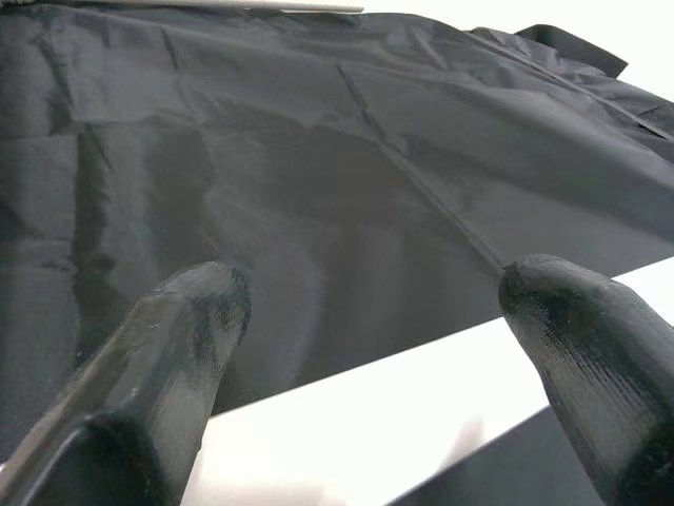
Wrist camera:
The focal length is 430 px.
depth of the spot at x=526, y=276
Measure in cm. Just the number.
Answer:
9.3
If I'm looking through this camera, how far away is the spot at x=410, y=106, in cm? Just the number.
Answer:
36.7
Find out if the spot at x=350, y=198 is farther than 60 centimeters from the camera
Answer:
no
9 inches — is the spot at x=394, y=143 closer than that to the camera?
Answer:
no
